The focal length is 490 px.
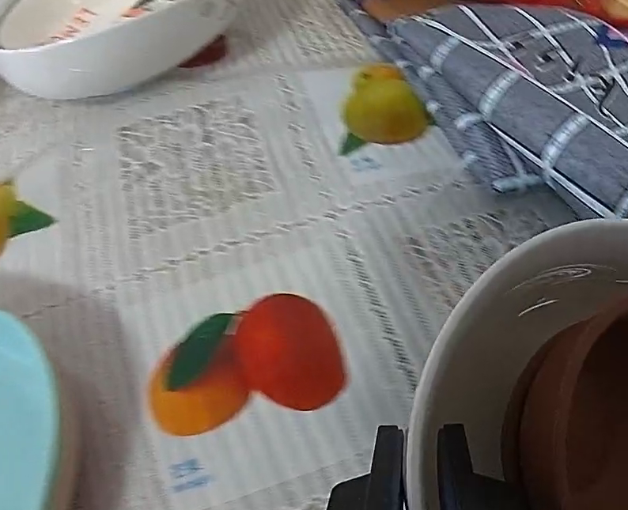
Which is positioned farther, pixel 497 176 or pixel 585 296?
pixel 497 176

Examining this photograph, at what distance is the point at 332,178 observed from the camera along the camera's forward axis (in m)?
0.249

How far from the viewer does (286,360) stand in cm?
19.5

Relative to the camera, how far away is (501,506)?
0.076 metres

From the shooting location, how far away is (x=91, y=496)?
16.3 centimetres

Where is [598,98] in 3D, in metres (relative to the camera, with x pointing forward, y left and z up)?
(0.258, -0.172, 0.105)

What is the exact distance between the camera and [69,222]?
234 mm

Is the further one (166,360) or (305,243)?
(305,243)

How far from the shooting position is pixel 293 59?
0.309m

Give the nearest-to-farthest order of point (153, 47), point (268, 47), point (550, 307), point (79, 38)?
point (550, 307) → point (79, 38) → point (153, 47) → point (268, 47)

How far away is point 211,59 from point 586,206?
0.828ft

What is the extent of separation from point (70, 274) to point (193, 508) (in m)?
0.125

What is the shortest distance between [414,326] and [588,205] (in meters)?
0.095

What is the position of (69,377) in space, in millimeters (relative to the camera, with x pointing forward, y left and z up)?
(190, 110, -49)

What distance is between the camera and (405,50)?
274 millimetres

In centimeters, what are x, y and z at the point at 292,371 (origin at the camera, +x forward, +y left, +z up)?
(19.3, 0.9, -4.6)

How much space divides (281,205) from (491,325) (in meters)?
0.146

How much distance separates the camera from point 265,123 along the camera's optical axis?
0.268 m

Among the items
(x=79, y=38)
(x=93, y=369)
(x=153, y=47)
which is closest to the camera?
(x=93, y=369)

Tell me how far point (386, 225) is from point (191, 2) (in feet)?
0.535

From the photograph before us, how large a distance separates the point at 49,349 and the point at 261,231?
115 millimetres

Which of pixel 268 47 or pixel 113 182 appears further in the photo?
pixel 268 47

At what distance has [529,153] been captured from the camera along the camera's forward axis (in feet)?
0.691
